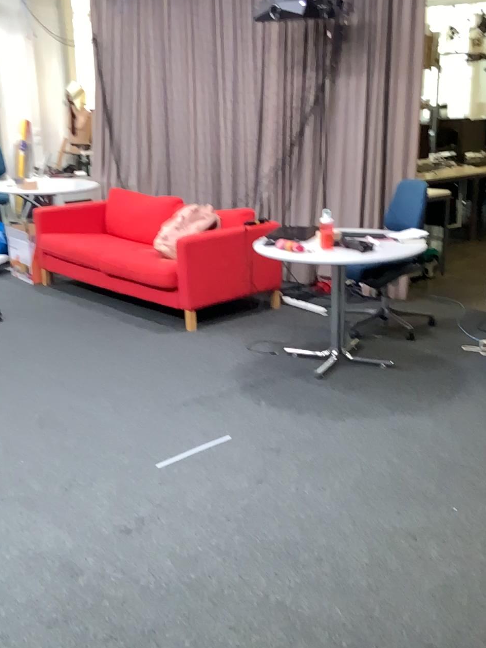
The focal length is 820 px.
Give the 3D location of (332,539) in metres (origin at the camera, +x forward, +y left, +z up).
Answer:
(2.98, -0.33, -0.79)

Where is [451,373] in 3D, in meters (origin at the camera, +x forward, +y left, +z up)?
(4.71, -1.21, -0.29)

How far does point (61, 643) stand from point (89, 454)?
135cm

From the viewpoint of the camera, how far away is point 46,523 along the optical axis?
3.14 meters

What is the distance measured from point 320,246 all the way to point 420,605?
243 centimetres

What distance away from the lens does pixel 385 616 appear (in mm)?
2529

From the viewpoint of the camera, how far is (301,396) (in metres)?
4.37

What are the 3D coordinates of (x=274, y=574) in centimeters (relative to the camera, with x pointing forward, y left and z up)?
(277, -11, -85)

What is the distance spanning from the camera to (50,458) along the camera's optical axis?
3718 millimetres

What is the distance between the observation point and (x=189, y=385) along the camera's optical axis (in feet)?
15.0

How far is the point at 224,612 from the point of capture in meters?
2.57

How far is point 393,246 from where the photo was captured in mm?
4649

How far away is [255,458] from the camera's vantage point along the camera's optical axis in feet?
12.0

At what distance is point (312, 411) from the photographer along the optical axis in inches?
164
